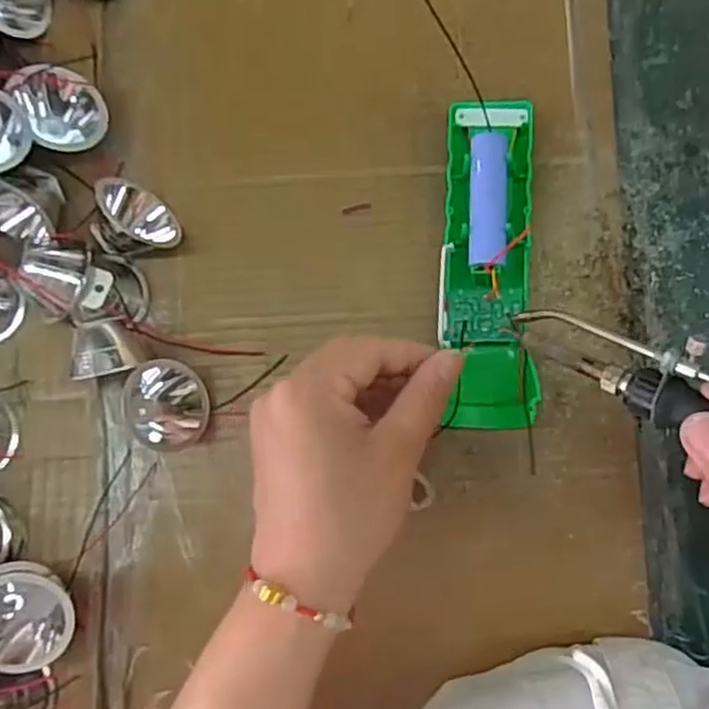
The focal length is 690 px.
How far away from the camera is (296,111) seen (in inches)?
14.83

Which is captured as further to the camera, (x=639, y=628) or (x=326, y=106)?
(x=326, y=106)

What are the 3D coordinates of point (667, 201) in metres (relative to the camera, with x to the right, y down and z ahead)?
(0.160, -0.078, 0.334)

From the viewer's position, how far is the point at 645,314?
32.8 cm

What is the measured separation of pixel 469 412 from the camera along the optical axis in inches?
12.94

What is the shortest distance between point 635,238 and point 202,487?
25.3cm

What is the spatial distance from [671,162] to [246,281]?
0.227 meters

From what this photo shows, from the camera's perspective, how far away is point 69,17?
396 mm

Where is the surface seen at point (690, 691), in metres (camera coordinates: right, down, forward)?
(0.126, 0.126, 0.238)

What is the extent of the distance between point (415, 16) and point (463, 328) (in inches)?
6.63

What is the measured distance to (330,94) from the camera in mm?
372

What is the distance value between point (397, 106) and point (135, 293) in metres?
0.167

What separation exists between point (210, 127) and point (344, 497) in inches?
8.86

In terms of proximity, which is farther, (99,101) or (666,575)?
(99,101)

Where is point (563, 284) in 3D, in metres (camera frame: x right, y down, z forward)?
(0.106, -0.035, 0.335)

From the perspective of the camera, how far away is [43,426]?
0.372m

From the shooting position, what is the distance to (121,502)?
1.192 feet

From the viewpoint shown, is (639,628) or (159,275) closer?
(639,628)

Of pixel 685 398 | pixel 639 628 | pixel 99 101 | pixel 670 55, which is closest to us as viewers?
pixel 685 398

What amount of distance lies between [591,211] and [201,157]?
0.672 ft

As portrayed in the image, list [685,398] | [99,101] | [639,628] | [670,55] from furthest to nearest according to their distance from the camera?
[99,101], [670,55], [639,628], [685,398]

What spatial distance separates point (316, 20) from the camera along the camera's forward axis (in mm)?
376

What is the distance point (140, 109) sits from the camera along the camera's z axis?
391mm
